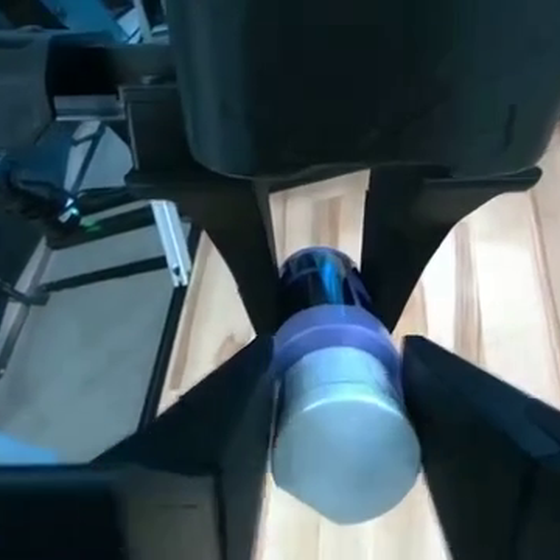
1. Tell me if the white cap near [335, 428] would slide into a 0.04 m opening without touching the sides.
yes
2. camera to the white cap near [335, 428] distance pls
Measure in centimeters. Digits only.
8.9
